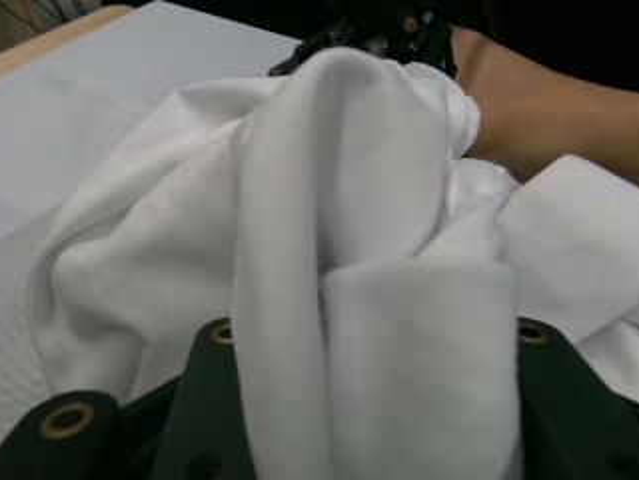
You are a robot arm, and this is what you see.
[request] I need the actual distance from point [218, 343] to point [100, 227], not the on-screen one. Use centimetres.
[reply] approx. 6.1 centimeters
[request] I need the actual distance from point [72, 371] to point [560, 373], not the on-screen one. Use centimetres.
[reply] approx. 12.6 centimeters
[request] I need the actual distance from point [166, 337] to point [628, 323], not the on-screen one. Use centimetres.
[reply] approx. 13.9 centimeters
[request] Which one is closer up, point [176, 27] or point [100, 227]?
[reply] point [100, 227]
